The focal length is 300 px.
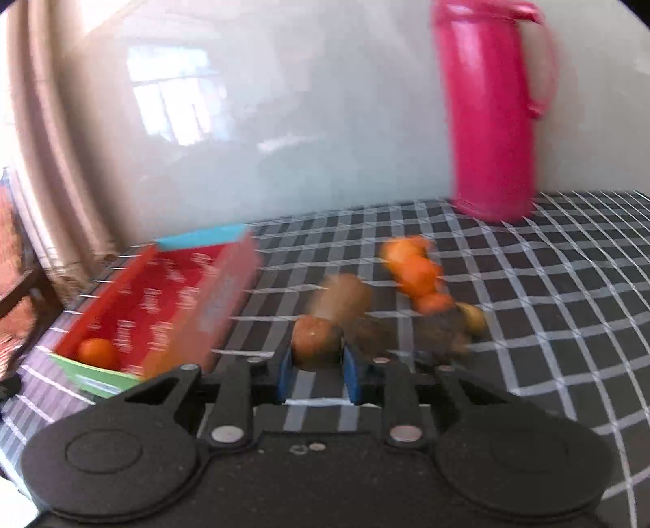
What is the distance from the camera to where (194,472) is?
4.3 cm

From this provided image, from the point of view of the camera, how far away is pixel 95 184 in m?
0.567

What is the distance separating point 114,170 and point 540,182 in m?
0.866

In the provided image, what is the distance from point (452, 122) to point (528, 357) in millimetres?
311

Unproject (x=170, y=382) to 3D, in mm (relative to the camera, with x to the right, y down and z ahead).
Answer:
(-44, 32, 78)

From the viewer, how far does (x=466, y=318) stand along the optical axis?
0.664ft

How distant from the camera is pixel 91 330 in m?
0.277

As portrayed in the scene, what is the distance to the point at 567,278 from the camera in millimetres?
233

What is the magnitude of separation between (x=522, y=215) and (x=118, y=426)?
0.457 meters

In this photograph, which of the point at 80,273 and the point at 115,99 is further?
the point at 80,273

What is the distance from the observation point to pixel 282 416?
0.652 ft

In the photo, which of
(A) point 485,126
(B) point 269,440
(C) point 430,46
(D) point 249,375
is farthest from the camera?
(C) point 430,46

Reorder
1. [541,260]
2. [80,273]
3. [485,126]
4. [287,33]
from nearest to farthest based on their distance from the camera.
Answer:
[541,260] < [485,126] < [287,33] < [80,273]

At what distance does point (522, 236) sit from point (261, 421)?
350 millimetres

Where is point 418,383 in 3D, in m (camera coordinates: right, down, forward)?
(0.030, 0.032, 0.084)

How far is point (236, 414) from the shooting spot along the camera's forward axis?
0.064 m

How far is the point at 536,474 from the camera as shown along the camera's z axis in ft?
0.117

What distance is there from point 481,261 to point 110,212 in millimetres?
775

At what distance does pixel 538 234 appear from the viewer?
1.006 feet

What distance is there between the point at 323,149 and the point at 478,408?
46.7 cm

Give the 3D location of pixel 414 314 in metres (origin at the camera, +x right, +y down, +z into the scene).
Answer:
(0.085, 0.034, 0.256)

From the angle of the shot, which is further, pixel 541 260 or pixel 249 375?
pixel 541 260
